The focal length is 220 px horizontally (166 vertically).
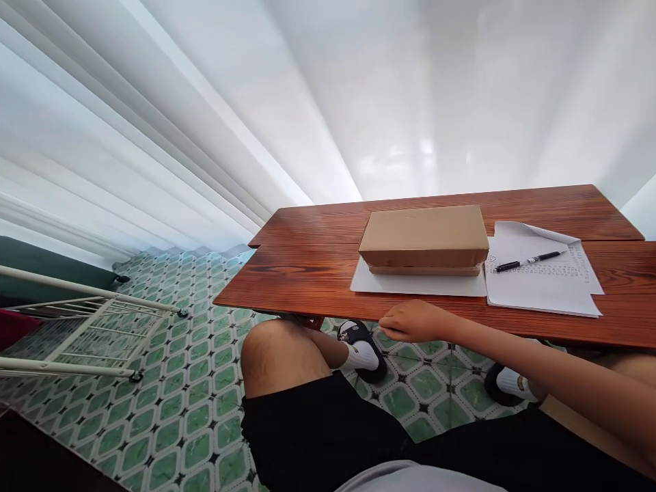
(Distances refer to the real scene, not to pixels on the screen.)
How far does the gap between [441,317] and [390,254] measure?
0.505 ft

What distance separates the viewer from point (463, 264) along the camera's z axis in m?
0.318

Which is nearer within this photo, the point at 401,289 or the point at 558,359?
the point at 558,359

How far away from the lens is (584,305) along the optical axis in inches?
10.32

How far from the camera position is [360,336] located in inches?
30.71

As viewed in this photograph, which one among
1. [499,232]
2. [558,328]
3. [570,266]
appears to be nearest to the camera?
[558,328]

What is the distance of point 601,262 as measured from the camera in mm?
300

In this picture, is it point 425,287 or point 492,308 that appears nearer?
point 492,308

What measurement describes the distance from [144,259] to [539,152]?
2671mm

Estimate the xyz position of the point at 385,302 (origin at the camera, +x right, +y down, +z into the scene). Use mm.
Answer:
(113, 148, 413)

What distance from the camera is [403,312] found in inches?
13.18

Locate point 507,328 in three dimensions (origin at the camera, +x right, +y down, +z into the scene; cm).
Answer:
(27.4, 17.0, 28.2)

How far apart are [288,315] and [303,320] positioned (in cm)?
5.9

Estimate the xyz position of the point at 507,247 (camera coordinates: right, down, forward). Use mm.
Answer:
(377, 5, 389)

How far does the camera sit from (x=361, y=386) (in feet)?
2.394

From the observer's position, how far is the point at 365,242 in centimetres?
38.6

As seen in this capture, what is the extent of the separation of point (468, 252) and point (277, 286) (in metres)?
0.443

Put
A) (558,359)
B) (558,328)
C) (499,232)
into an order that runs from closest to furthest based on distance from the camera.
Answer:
1. (558,359)
2. (558,328)
3. (499,232)

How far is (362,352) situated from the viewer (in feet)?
2.383

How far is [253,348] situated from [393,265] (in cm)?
33.6

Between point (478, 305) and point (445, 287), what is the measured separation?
67mm

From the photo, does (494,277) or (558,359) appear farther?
(494,277)

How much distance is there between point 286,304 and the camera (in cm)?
51.3
